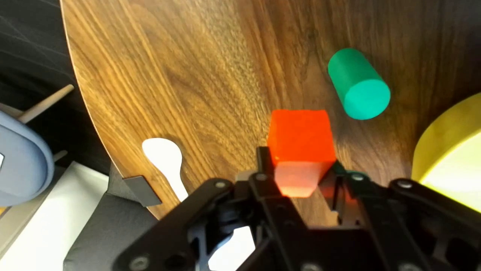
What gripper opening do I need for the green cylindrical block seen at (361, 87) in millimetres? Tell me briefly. Maybe 28 mm.
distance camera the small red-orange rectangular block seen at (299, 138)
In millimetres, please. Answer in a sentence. The small red-orange rectangular block seen at (299, 138) sits about 138 mm away.
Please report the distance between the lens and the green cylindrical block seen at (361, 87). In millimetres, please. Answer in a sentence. It's 171 mm away.
